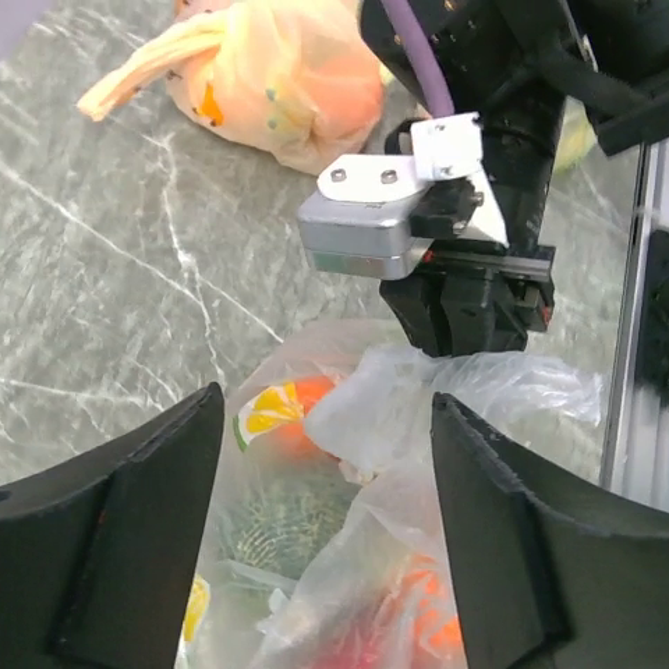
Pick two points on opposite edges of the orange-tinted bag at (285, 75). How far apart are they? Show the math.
Physical size ≈ 22.4 cm
Opposite edges: (148, 41), (384, 100)
Size in the image = √((384 − 148)² + (100 − 41)²) = 243 px
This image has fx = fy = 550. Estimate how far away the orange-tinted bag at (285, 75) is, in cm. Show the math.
Depth = focal length × physical size ÷ size in the image = 550 × 22.4 ÷ 243 = 50.7 cm
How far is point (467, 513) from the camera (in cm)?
10.7
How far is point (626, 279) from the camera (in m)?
0.592
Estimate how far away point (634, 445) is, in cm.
51.7
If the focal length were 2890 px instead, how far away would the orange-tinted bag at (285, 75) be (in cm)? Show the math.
Depth = focal length × physical size ÷ size in the image = 2890 × 22.4 ÷ 243 = 266.4 cm
